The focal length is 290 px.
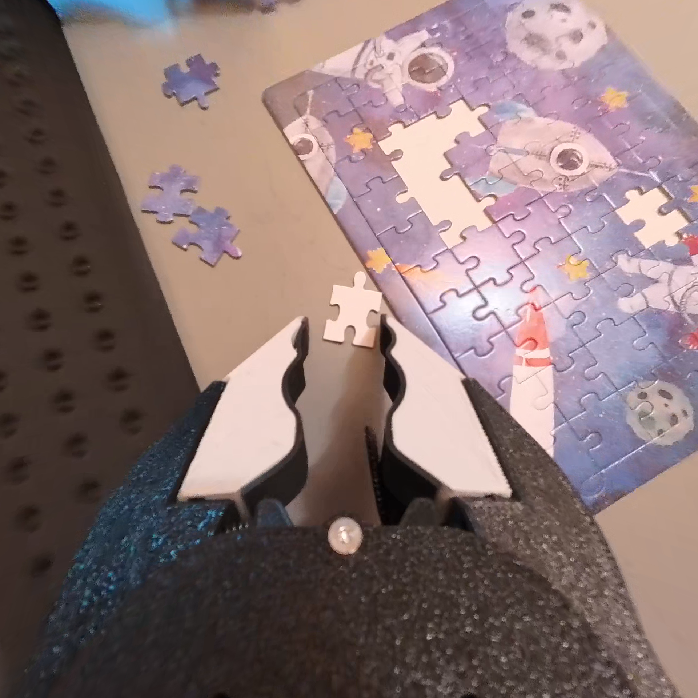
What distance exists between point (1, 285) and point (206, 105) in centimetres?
15.4

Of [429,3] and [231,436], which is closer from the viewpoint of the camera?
[231,436]

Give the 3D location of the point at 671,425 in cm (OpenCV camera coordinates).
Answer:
(16.1, 3.8, 14.6)

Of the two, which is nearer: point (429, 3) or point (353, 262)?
point (353, 262)

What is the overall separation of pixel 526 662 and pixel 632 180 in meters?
0.237

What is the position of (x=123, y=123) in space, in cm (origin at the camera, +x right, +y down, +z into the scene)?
(-14.4, -14.4, 18.7)

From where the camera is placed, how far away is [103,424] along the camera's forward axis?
0.134 m

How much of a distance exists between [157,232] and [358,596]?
204 mm

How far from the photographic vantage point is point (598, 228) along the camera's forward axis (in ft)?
0.542

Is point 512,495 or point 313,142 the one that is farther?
point 313,142

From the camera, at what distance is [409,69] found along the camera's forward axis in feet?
0.615

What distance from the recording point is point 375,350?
158mm

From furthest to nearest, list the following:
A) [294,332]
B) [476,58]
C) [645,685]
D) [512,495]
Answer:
1. [476,58]
2. [294,332]
3. [512,495]
4. [645,685]

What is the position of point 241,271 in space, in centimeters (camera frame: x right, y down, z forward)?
(-6.2, -4.4, 16.8)

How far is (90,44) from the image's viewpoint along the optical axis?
7.80 inches

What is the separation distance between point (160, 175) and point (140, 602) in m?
0.216

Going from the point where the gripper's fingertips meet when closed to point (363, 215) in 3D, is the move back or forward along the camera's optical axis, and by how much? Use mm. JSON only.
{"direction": "forward", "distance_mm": 19}

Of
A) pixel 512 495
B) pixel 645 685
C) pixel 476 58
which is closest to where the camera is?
pixel 645 685

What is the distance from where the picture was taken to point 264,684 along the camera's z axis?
0.037m

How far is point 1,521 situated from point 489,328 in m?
0.238

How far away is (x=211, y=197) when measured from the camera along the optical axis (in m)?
0.177

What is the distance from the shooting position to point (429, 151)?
0.581ft

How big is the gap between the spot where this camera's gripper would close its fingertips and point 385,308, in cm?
2.4

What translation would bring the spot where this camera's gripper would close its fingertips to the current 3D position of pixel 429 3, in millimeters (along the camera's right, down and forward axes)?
(55, -216, 44)

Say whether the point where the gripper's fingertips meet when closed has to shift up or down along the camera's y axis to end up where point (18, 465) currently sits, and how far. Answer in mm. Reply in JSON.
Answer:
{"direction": "down", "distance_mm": 66}

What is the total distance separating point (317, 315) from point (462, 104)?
161mm

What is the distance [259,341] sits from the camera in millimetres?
161
